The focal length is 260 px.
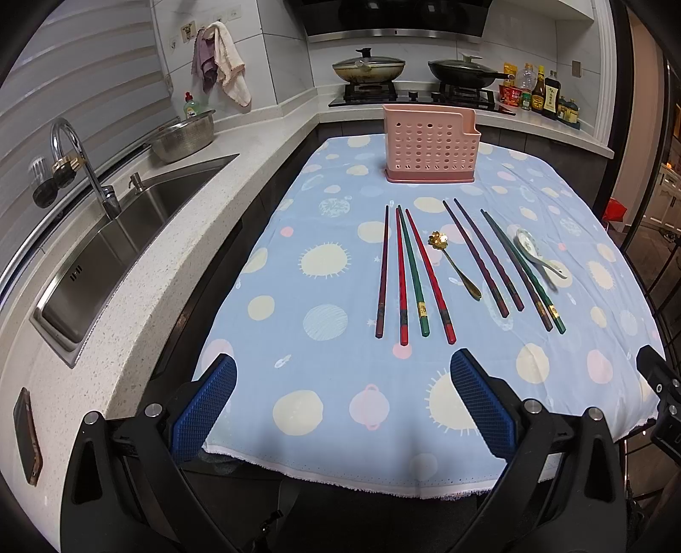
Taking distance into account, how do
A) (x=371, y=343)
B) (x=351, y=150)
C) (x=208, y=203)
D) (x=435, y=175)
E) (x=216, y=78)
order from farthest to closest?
(x=216, y=78), (x=351, y=150), (x=435, y=175), (x=208, y=203), (x=371, y=343)

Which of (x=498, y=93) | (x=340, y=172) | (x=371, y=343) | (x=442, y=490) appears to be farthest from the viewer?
(x=498, y=93)

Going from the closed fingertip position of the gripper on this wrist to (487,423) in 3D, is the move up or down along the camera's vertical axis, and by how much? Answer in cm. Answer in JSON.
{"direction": "down", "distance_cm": 1.8}

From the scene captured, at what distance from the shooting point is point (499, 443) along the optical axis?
6.0 cm

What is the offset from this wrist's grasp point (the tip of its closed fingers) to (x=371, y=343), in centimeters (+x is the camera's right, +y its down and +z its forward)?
(3.0, 3.3, 12.3)

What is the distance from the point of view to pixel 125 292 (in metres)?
0.258

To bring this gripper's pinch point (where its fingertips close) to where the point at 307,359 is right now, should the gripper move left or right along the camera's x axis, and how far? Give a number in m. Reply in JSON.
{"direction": "left", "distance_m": 0.033}

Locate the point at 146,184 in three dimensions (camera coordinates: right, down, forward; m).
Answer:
(-0.609, -0.286, 0.614)

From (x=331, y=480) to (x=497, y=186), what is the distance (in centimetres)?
55.6

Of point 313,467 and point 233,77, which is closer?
point 313,467

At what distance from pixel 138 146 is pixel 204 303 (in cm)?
82.6

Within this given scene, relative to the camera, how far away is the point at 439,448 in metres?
0.171

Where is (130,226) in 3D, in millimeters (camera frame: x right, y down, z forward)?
(-608, -144, 563)

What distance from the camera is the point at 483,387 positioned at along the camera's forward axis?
0.078 m

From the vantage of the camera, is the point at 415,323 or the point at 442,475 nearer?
the point at 442,475

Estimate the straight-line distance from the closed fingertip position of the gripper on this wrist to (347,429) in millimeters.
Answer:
116

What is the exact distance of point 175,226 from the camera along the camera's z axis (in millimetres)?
350

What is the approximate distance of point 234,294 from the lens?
0.317 m

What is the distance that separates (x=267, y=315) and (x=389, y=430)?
181 mm

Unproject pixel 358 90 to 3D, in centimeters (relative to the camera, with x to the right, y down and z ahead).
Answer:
(7.5, -81.6, 94.4)

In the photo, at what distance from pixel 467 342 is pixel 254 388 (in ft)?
0.716

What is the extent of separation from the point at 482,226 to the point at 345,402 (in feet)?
1.058

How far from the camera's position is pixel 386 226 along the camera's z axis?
14.87 inches

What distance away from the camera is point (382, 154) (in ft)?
1.856

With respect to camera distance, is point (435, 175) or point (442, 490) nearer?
point (442, 490)

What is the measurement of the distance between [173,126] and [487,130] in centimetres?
115.6

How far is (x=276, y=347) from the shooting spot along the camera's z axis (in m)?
0.261
